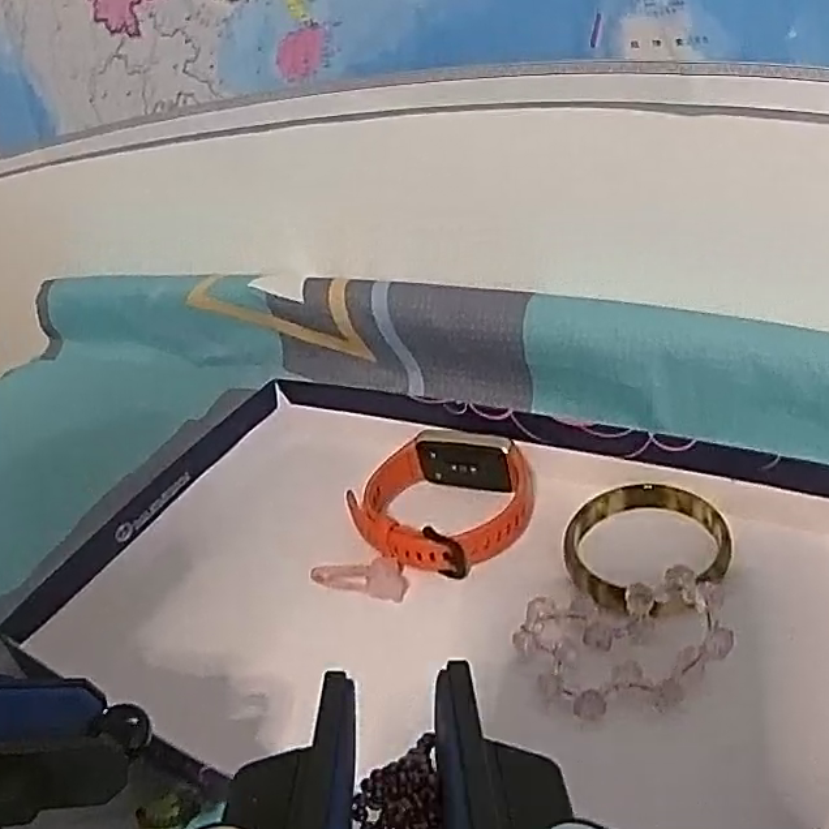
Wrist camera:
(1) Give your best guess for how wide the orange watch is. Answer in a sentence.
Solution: A gripper closing on the orange watch needs an opening of about 0.068 m.
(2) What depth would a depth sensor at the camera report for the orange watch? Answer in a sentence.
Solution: Along the camera's viewing axis, the orange watch is 0.331 m out.
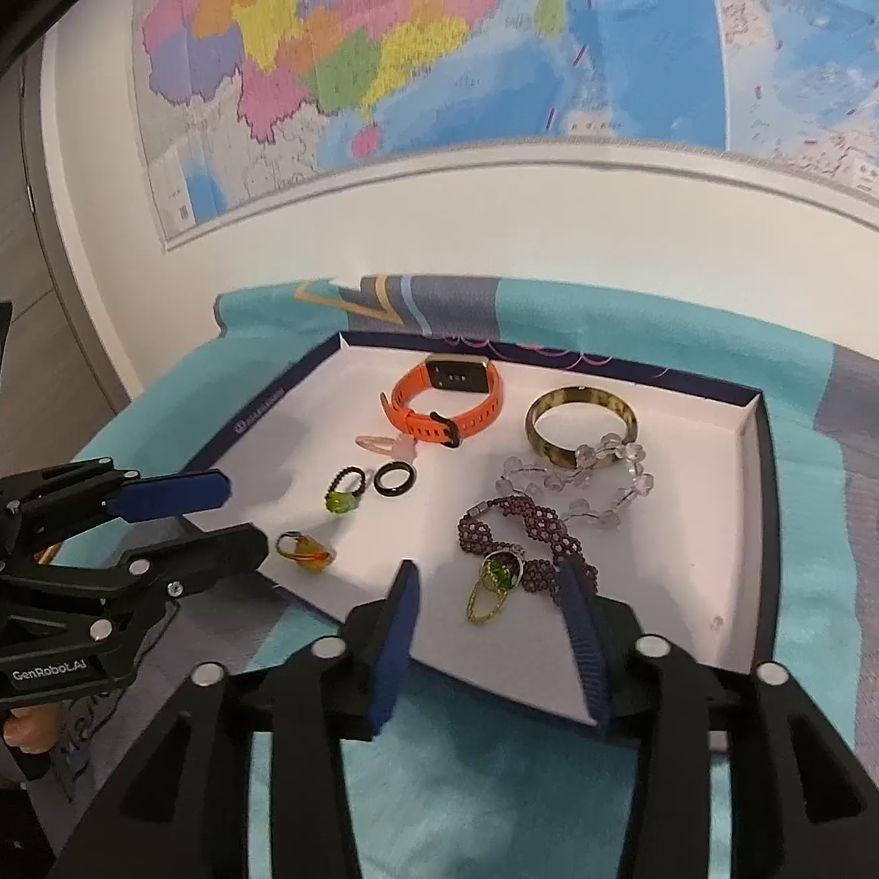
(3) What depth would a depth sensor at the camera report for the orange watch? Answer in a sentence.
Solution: Along the camera's viewing axis, the orange watch is 0.255 m out.
